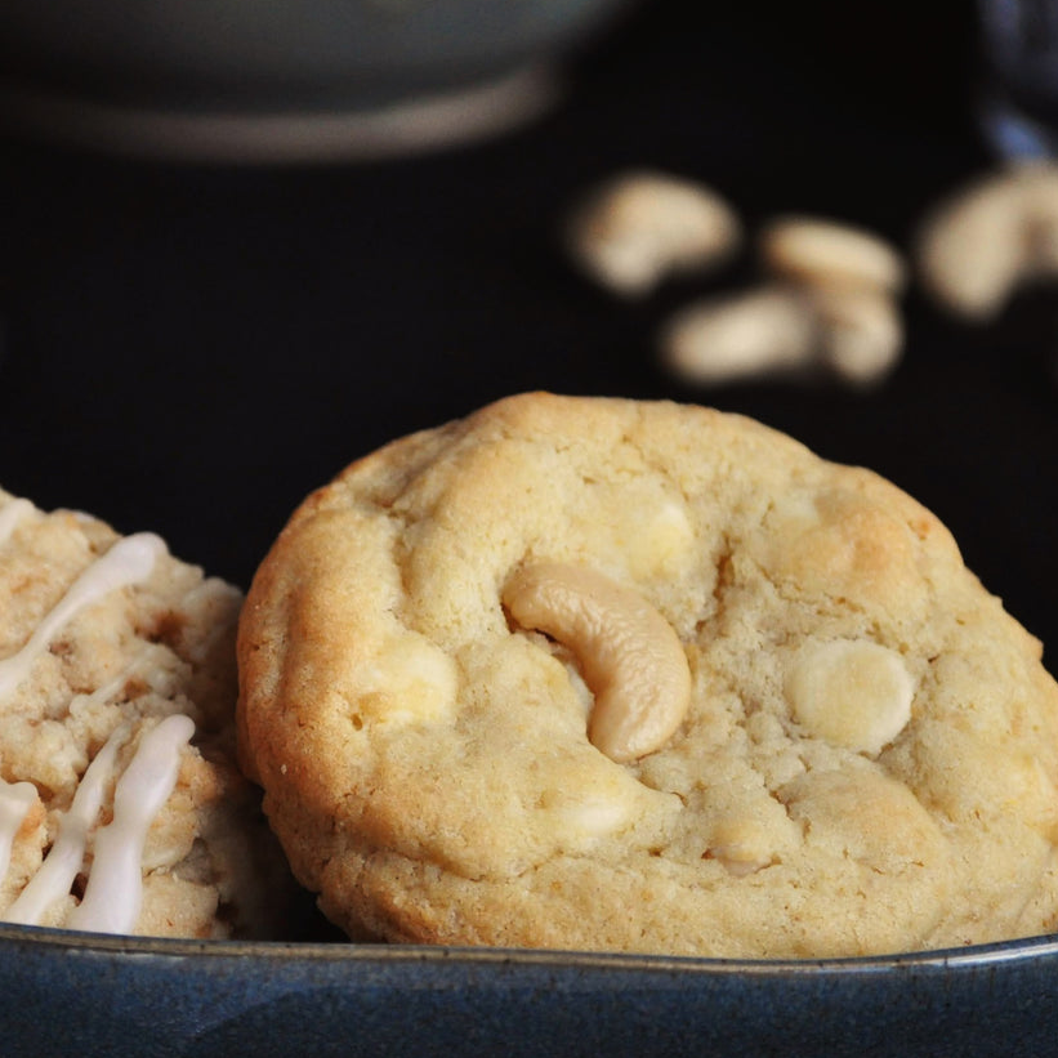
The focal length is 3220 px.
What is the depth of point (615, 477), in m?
0.317
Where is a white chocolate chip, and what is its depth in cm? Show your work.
Location: (849, 692)
Opposite edges: (786, 673), (911, 713)
Apparent size = √((911 - 786)² + (713 - 673)²) = 131 px
True size ≈ 1.2 cm
Depth = focal length × true size / apparent size = 3220 × 1.2 / 131 = 29.5 cm
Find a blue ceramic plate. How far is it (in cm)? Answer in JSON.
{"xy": [403, 1016], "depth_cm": 27.8}
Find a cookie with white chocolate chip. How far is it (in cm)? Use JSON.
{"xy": [655, 699], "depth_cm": 29.9}
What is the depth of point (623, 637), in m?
0.301
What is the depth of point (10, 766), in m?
0.299
